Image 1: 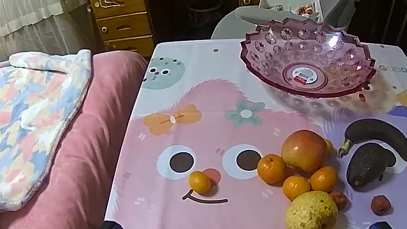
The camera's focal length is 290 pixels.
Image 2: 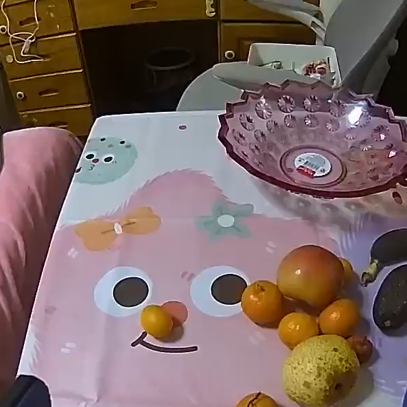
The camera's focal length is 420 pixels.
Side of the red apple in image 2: right.
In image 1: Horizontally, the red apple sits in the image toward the right.
